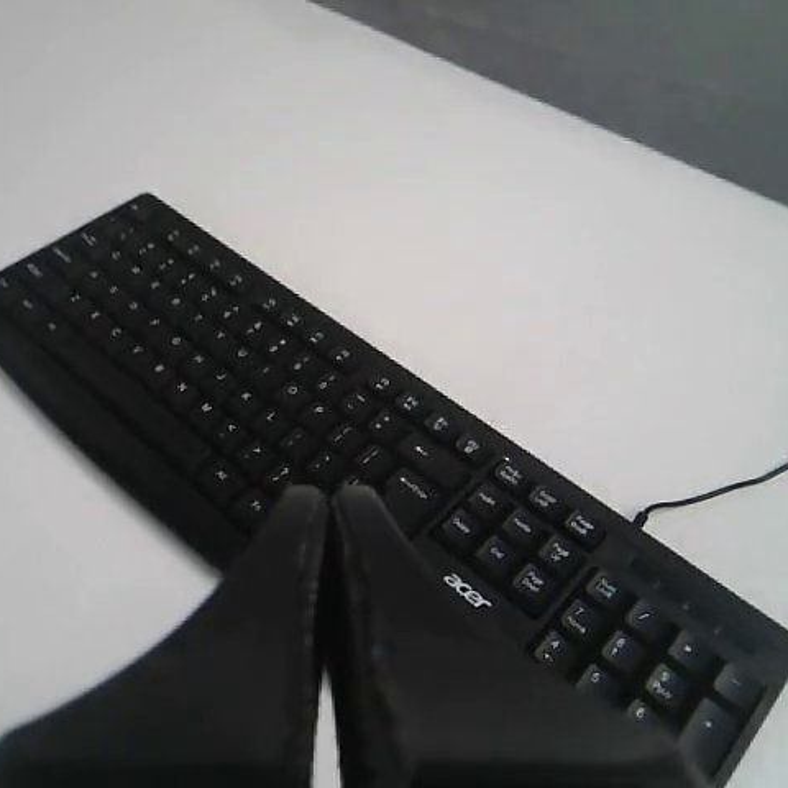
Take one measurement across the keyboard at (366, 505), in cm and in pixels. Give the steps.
Actual size ≈ 41.9 cm
Endpoints: (15, 264), (738, 760)
Size in the image = √((738 − 15)² + (760 − 264)²) = 877 px
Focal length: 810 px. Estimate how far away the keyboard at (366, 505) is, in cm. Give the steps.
Depth = focal length × actual size / size in the image = 810 × 41.9 / 877 = 38.7 cm
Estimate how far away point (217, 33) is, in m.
0.696
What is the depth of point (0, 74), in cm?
63.8
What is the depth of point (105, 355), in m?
0.423
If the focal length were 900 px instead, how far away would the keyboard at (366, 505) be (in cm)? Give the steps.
Depth = focal length × actual size / size in the image = 900 × 41.9 / 877 = 43.0 cm
